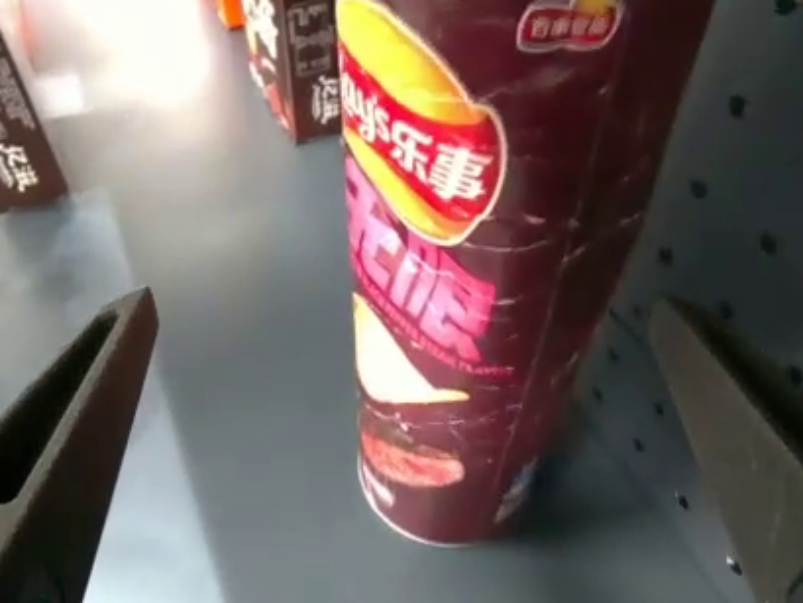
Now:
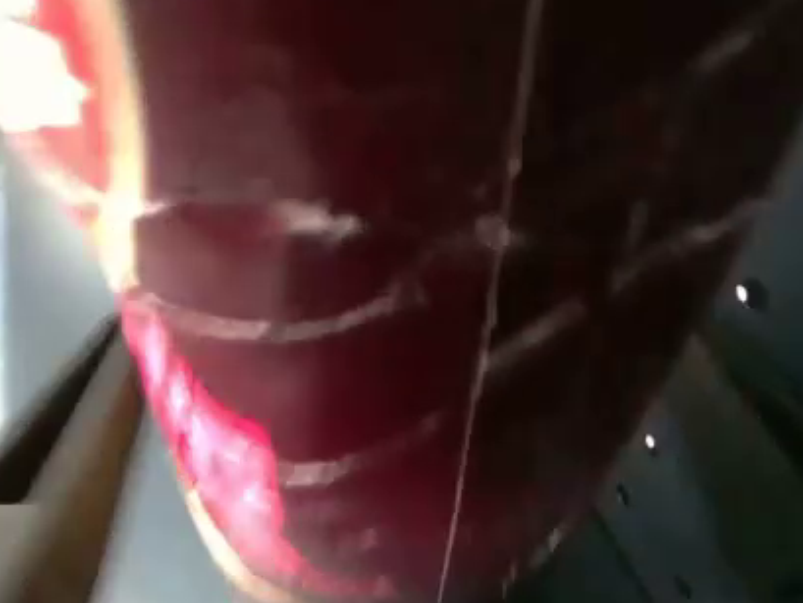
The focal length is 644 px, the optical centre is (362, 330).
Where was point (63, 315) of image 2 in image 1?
[182, 299]
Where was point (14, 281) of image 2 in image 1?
[137, 276]
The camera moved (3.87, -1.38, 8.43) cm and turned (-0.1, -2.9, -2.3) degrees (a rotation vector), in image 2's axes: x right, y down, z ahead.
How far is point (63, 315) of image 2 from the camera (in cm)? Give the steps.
Same point in image 1: (182, 299)
Lens distortion: small
Corrected for the turn = (182, 299) rotated by (0.1, 2.9, 2.3) degrees = (218, 292)
Shift in x = 218 − 63 = 155 px
Pixels from centre = 218 − 362 = -144 px
Depth = (focal length × move right − pixels from centre × move ahead) ÷ shift = (644 × 3.87 − (-144) × 8.43) ÷ 155 = (2492.28 − (-1213.92)) ÷ 155 = 3706.2 ÷ 155 = 23.9 cm
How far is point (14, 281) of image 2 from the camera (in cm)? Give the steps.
Same point in image 1: (137, 276)
Lens distortion: small
Corrected for the turn = (137, 276) rotated by (0.1, 2.9, 2.3) degrees = (175, 268)
Shift in x = 175 − 14 = 161 px
Pixels from centre = 175 − 362 = -187 px
Depth = (focal length × move right − pixels from centre × move ahead) ÷ shift = (644 × 3.87 − (-187) × 8.43) ÷ 161 = (2492.28 − (-1576.41)) ÷ 161 = 4068.69 ÷ 161 = 25.3 cm
